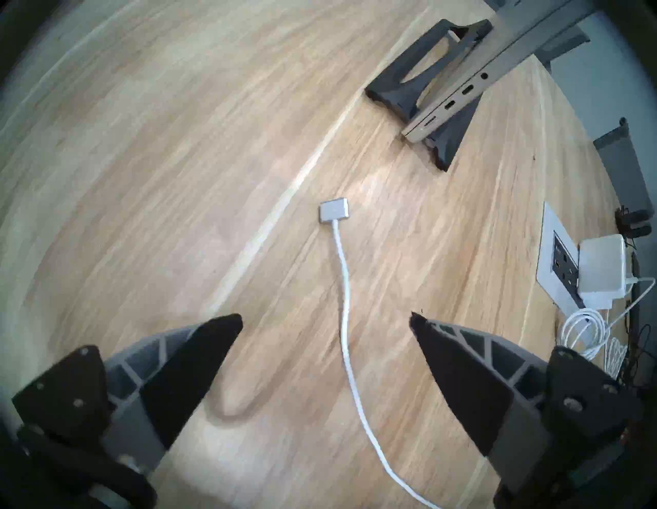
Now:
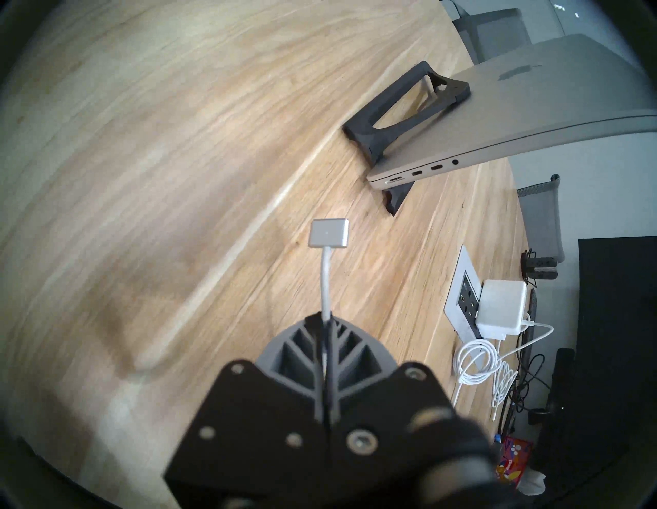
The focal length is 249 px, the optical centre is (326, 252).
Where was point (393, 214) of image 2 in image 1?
[446, 169]
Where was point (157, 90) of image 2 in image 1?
[178, 96]
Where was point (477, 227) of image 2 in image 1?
[558, 180]
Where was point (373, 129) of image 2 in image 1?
[399, 85]
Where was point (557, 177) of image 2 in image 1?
[624, 120]
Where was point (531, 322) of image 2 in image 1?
[635, 279]
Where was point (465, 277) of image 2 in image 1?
[556, 240]
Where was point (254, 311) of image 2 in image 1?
[297, 282]
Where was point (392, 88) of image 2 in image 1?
[412, 47]
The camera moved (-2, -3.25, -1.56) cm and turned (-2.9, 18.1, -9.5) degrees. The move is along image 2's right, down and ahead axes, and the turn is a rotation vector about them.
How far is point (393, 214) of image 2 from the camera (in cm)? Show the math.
Match in image 1: (446, 169)
Lens distortion: small
Without the rotation = (446, 169) rotated by (2.9, -18.1, 9.5) degrees = (372, 177)
Shift in y = 177 - 214 = -37 px
Pixels from centre = 177 - 252 = -75 px
Depth = (focal length * move down - pixels from centre * move ahead) / shift = (249 * (-3.25) - (-75) * (-1.56)) / (-37) = (-809.25 - 117) / (-37) = -926.25 / (-37) = 25.0 cm
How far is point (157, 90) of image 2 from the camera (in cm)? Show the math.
Match in image 1: (178, 96)
Lens distortion: too large to triangulate
Depth: about 11.4 cm
